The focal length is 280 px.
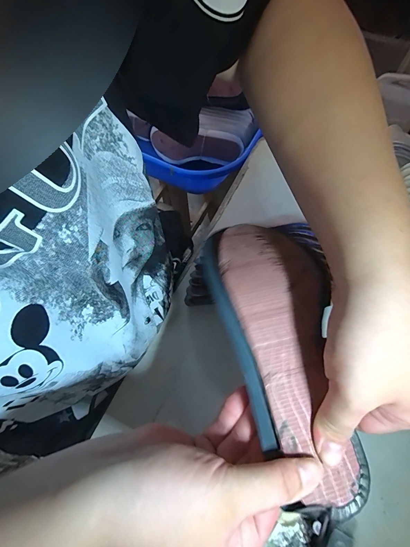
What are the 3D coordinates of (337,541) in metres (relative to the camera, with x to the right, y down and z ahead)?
(0.074, 0.149, 0.153)

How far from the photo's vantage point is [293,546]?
6.45 inches

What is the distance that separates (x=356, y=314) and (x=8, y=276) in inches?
8.17

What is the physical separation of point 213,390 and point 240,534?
8.83 inches

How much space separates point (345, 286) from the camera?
15.3 cm

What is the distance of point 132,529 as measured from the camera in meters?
0.134

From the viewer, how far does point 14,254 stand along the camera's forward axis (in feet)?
0.620

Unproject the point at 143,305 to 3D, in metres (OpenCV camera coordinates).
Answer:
(-0.074, 0.039, 0.331)

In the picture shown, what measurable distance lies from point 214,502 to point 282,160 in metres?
0.226

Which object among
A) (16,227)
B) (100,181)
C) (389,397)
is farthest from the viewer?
(100,181)

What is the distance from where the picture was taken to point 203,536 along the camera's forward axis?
0.448 ft

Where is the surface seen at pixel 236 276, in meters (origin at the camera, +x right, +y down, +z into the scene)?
(0.023, 0.002, 0.200)

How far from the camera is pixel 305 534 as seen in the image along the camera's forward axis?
166 mm

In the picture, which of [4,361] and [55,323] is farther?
[55,323]

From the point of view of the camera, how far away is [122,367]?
0.311 m

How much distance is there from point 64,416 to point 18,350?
234mm

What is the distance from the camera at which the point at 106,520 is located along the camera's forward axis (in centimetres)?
13.4

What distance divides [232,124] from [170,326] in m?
0.536

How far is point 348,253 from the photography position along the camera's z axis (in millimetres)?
147

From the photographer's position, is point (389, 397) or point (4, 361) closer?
point (389, 397)

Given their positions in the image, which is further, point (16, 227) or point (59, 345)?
point (59, 345)

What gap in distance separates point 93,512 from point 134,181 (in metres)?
0.223

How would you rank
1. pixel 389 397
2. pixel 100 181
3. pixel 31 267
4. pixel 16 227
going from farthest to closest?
pixel 100 181, pixel 31 267, pixel 16 227, pixel 389 397
